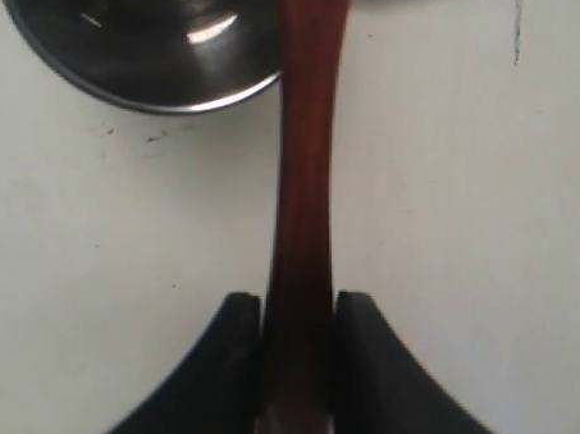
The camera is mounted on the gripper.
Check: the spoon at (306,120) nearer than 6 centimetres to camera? No.
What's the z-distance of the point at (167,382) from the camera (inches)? 3.4 inches.
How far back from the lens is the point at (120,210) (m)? 0.239 metres.
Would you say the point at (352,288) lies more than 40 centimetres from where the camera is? No.
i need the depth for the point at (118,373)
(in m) 0.290 metres.
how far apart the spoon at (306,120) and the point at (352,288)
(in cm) 20.8 centimetres.
